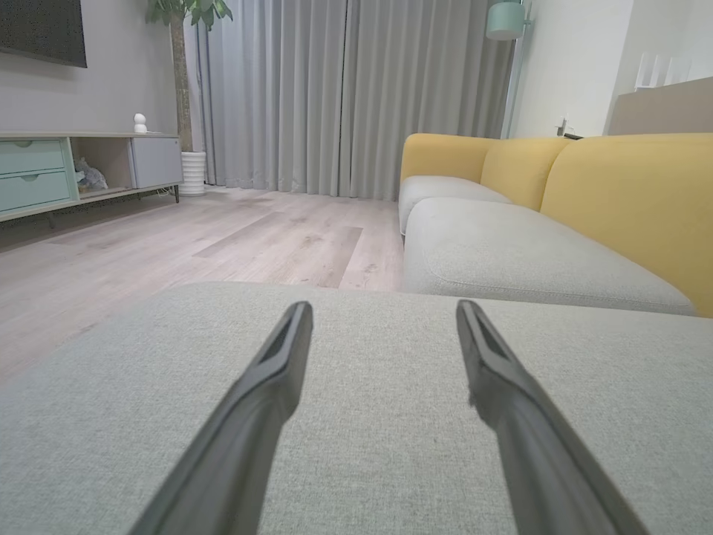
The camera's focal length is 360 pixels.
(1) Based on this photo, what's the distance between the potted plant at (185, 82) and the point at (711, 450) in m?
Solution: 3.52m
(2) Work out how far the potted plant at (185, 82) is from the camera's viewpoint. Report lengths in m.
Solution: 2.94m
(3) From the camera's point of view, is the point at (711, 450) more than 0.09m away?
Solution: yes
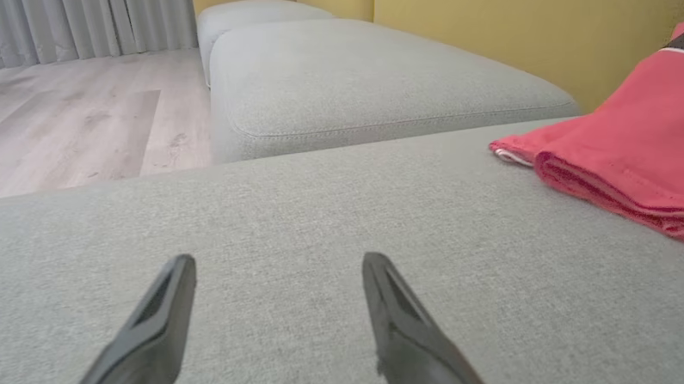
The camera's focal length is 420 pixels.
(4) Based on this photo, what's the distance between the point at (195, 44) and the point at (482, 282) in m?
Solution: 3.44m
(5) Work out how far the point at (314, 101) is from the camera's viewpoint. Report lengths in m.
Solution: 0.61m
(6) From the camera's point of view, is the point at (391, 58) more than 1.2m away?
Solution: no
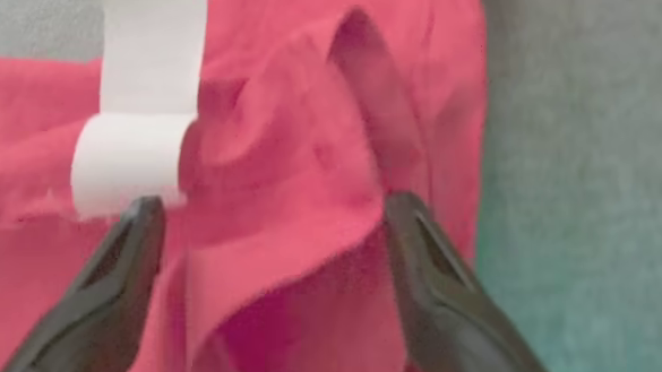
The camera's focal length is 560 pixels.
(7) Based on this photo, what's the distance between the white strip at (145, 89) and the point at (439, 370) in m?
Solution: 0.09m
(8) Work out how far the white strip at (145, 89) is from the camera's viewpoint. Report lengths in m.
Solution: 0.13m
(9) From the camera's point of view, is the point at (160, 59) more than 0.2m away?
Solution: no
